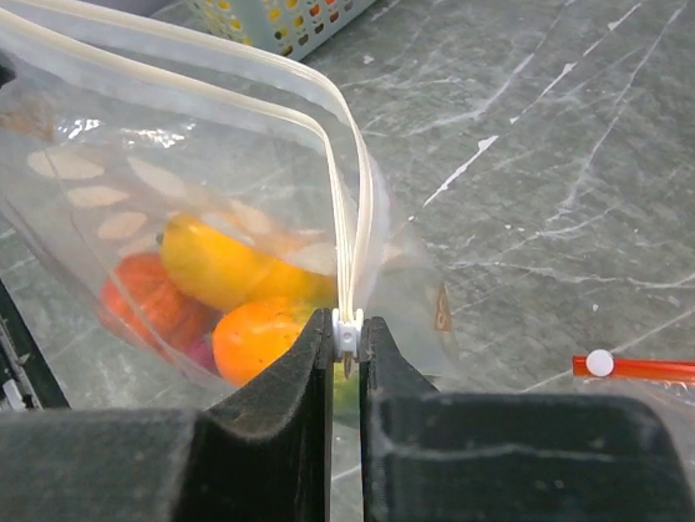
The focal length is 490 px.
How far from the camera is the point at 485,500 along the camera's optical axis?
0.097 feet

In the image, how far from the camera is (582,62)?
46.2 cm

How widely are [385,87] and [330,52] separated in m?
0.09

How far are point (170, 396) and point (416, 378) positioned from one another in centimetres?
35.3

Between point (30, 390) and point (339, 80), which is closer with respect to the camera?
point (30, 390)

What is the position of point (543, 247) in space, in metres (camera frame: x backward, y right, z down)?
(-0.382, 0.156, -0.011)

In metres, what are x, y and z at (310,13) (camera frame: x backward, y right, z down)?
(-0.510, -0.038, -0.257)

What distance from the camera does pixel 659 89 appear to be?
1.403ft

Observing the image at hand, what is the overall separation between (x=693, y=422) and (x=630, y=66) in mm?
327

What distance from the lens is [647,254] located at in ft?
1.18

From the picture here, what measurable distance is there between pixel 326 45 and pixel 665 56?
0.35 m

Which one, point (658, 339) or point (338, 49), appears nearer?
point (658, 339)

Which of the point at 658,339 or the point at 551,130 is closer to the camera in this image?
the point at 658,339

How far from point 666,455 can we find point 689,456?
0.34 metres

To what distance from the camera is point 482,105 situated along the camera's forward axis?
46.6cm

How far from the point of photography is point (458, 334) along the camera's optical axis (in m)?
0.36

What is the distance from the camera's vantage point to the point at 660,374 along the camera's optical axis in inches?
10.89

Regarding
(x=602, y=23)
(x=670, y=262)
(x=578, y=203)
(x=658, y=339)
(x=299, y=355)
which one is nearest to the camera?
(x=299, y=355)

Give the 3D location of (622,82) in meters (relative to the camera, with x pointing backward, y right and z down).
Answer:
(-0.440, 0.256, -0.166)

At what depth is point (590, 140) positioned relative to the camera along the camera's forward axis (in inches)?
16.48

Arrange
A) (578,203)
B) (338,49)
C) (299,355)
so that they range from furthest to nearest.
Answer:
(338,49)
(578,203)
(299,355)

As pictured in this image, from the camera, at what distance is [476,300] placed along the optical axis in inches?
14.74

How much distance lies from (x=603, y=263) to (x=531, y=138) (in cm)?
13.6
